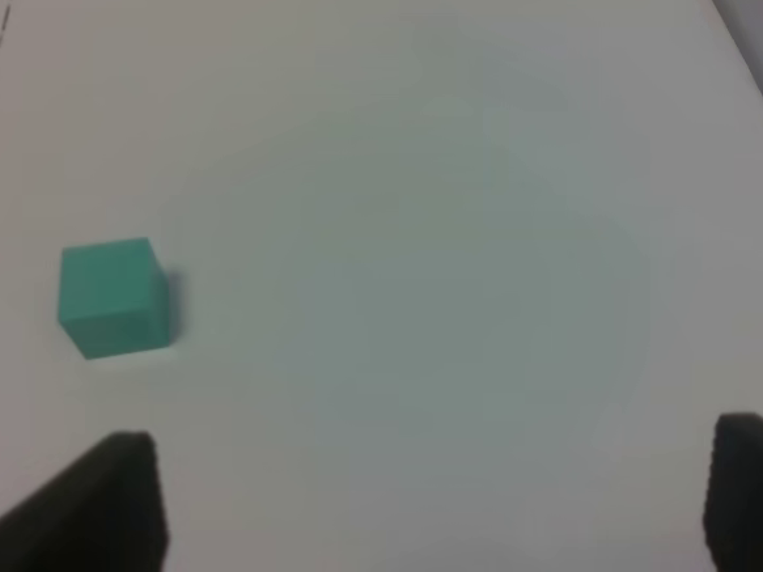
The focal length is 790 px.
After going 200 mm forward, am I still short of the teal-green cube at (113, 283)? Yes
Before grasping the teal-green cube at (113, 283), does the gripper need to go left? Yes
